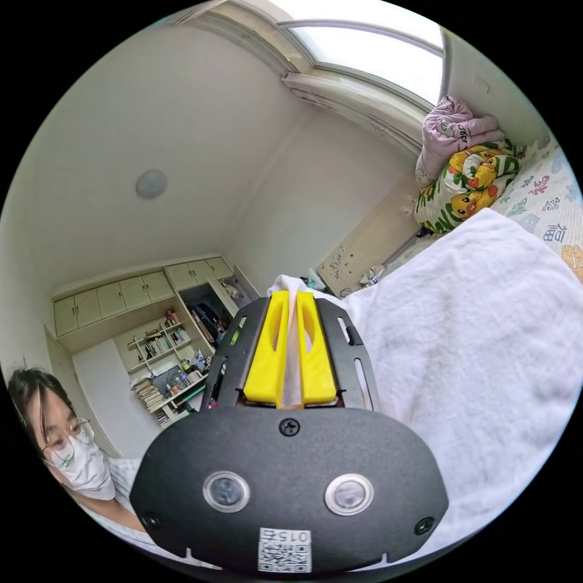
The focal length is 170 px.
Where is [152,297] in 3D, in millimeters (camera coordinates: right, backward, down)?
(-2315, -2313, 20)

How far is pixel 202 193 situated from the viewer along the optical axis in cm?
215.8

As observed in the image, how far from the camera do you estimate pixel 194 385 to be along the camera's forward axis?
6.922 feet

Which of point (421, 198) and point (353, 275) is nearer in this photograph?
point (421, 198)

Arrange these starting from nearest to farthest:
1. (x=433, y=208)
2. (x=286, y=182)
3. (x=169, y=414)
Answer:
(x=433, y=208) → (x=169, y=414) → (x=286, y=182)

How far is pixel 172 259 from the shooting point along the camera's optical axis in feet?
9.05

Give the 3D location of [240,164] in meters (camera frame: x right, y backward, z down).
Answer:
(-0.801, -2.145, -2.027)

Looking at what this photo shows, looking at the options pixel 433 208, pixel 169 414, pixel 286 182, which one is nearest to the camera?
pixel 433 208

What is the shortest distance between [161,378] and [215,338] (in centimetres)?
111.0

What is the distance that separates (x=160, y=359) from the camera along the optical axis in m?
2.31

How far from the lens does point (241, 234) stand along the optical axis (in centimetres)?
321.9

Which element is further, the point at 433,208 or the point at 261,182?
the point at 261,182

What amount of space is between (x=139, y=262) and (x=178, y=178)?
1.54 m

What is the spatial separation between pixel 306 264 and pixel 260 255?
96.0 cm

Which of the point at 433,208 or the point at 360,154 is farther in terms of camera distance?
the point at 360,154

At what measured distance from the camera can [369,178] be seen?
1.90m

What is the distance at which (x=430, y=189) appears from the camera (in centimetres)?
89.3

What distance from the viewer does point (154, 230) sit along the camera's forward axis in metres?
2.03

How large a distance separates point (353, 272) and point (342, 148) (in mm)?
1870

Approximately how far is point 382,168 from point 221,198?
250.5cm

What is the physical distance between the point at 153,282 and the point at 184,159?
2046 millimetres

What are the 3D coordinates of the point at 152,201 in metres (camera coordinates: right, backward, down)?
(-1.871, -1.645, -1.272)

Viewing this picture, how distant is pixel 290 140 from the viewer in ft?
7.15
